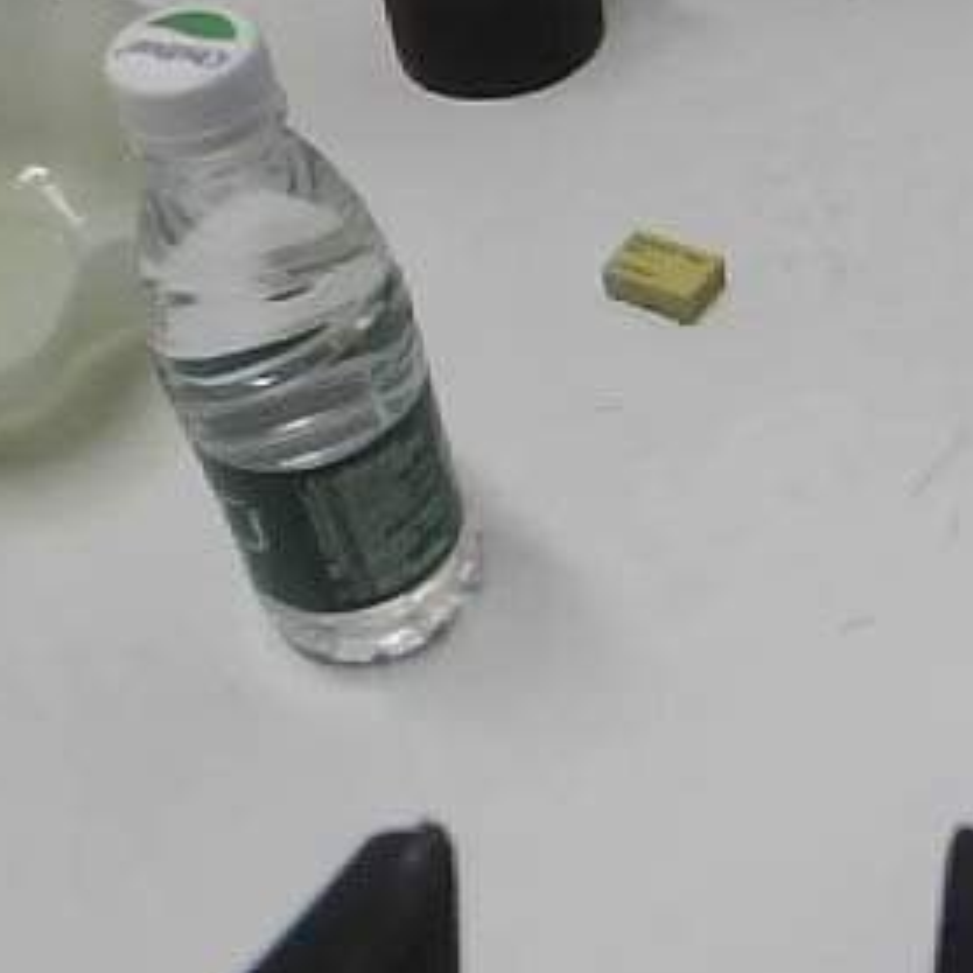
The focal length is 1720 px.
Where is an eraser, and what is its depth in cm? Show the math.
Location: (663, 271)
Edge pixels: (609, 258), (718, 295)
Apparent size = sqrt((718 - 609)^2 + (295 - 258)^2) = 115 px
Real size: about 3.6 cm
Depth = focal length * real size / apparent size = 1720 * 3.6 / 115 = 53.8 cm
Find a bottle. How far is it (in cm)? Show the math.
Location: (302, 362)
Edge pixels: (160, 368), (410, 300)
Apparent size = sqrt((410 - 160)^2 + (368 - 300)^2) = 259 px
Real size: about 5.6 cm
Depth = focal length * real size / apparent size = 1720 * 5.6 / 259 = 37.2 cm
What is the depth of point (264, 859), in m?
0.411
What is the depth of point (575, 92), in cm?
60.6
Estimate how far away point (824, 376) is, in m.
0.500
